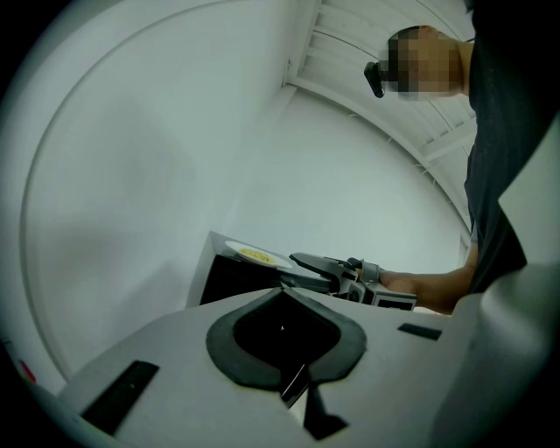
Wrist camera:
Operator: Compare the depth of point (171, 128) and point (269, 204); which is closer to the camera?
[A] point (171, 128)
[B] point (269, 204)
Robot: [A]
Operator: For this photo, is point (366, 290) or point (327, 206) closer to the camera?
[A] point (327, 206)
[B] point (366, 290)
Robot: [B]
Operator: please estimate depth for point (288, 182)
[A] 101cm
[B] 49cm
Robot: [A]
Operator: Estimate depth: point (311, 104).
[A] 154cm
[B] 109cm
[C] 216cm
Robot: [B]
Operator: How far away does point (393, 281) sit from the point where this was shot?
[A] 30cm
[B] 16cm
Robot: [B]
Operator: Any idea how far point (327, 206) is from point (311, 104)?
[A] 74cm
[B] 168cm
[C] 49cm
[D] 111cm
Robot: [D]
